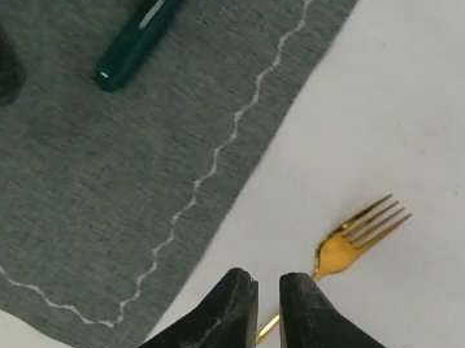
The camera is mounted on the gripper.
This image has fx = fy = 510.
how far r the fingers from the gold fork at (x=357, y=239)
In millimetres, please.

about 159 millimetres

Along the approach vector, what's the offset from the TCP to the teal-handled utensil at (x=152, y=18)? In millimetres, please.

about 152 millimetres

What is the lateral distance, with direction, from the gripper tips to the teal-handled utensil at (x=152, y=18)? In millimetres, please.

59 millimetres to the left

